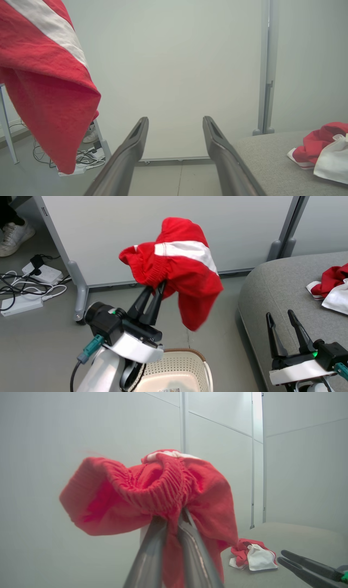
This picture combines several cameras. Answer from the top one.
the white panels seen at x=177, y=67 / the seat seen at x=266, y=163 distance	20.3 inches
point x=149, y=53 / point x=191, y=19 distance	9.8 inches
point x=185, y=110 / point x=168, y=11 distance	19.1 inches
point x=301, y=165 / point x=144, y=8 distance	30.2 inches
the white panels seen at x=177, y=67 depth	26.5 inches
closer: the seat seen at x=266, y=163 or point x=144, y=8	the seat seen at x=266, y=163
